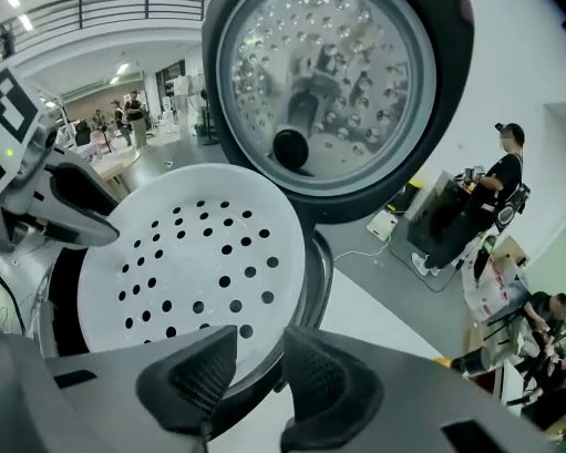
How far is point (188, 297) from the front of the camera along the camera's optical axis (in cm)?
12.2

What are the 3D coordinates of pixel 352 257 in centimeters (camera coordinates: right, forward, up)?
(64.3, 148.1, -27.4)

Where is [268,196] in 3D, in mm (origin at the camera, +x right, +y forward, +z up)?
(-13, 150, 27)

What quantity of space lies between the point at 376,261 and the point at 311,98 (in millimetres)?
1655

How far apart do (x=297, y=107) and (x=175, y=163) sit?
10.207ft

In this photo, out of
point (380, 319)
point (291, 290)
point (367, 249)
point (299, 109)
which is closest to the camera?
point (291, 290)

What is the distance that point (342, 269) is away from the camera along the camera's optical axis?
1367 mm

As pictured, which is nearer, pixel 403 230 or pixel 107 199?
pixel 107 199

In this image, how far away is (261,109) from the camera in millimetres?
178

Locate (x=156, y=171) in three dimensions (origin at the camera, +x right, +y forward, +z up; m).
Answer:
(-2.012, 2.231, 0.954)

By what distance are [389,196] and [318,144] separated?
85 millimetres

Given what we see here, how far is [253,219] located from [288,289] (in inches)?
2.90

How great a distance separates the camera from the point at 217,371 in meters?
0.066

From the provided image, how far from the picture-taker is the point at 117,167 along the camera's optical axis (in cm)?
68.9

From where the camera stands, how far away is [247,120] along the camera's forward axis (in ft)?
0.648

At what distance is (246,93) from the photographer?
0.174 metres

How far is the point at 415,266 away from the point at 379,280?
59.6cm

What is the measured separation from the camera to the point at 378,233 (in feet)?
5.690

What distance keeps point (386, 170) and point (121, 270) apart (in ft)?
0.978

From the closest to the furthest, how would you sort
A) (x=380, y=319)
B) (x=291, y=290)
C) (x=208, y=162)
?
(x=291, y=290) → (x=380, y=319) → (x=208, y=162)

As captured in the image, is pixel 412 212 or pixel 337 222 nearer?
pixel 337 222

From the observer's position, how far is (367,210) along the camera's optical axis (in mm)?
155
